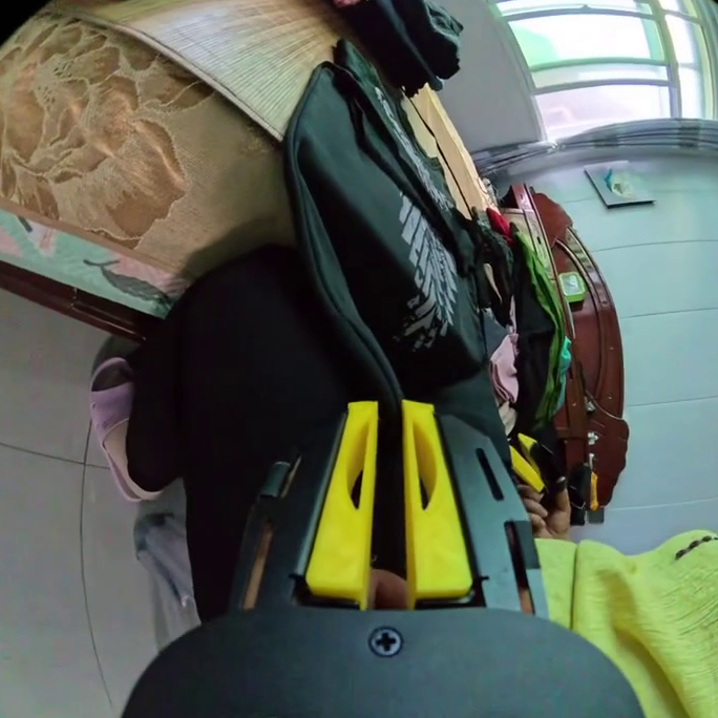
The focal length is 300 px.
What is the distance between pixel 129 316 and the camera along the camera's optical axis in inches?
19.65

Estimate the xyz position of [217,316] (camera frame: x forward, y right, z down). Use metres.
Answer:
(0.219, -0.109, -0.036)

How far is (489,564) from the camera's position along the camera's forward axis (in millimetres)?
54

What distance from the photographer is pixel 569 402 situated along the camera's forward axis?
1.362 metres

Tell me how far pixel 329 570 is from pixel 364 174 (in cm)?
39.0

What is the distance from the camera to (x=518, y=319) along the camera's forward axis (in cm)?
96.8

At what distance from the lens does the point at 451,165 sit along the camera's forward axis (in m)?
1.014

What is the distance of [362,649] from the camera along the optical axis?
0.036 meters

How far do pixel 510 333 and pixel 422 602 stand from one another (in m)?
0.999

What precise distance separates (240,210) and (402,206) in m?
0.258

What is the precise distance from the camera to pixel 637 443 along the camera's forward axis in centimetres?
121.2

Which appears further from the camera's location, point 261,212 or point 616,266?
point 616,266

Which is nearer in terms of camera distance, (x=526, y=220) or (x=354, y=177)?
(x=354, y=177)

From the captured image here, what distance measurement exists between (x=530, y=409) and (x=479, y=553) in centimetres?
105.4

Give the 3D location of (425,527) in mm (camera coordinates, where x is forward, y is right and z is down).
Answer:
(66, 17, 42)

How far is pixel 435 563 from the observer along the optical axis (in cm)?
5.7

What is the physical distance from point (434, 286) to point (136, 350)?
582 mm

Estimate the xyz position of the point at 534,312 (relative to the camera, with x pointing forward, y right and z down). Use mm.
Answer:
(963, 630, -190)

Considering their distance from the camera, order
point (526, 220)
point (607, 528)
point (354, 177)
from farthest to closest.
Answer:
point (526, 220), point (607, 528), point (354, 177)

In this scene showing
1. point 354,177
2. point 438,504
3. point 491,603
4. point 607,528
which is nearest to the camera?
point 491,603

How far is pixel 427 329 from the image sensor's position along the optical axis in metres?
0.461

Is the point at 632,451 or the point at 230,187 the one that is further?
the point at 632,451

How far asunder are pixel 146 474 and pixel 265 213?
17.73 inches
